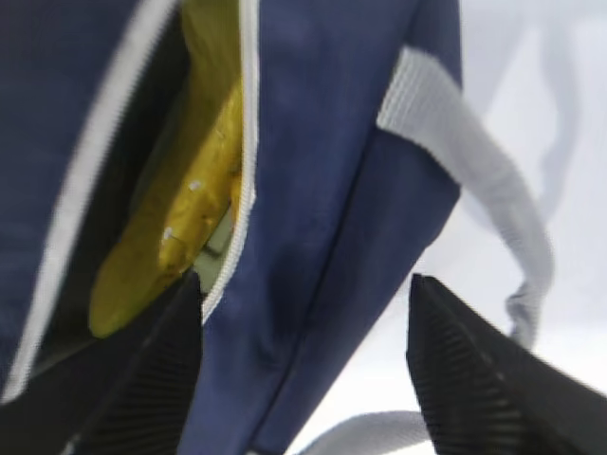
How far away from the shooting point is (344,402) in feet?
1.008

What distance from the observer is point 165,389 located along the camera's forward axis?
0.094 m

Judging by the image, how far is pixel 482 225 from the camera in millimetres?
275

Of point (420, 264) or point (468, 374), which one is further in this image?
point (420, 264)

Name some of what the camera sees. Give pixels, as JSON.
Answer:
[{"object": "grey webbing handle", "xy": [474, 185]}]

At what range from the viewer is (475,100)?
0.920ft

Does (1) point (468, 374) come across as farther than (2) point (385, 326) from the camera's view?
No

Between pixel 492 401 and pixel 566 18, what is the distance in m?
0.264

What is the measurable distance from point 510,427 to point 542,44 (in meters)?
0.261

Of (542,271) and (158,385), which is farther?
(542,271)

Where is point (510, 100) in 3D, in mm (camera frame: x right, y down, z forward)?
(120, -64, 273)

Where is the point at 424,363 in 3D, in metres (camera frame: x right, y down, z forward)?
(0.027, 0.035, 0.106)

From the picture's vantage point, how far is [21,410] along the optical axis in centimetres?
6.6

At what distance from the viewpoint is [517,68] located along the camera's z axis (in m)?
0.273

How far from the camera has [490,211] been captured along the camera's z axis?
0.872ft

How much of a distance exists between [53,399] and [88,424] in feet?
0.035

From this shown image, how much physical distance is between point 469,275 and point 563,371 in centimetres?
7.0

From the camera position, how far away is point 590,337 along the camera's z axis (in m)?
0.254
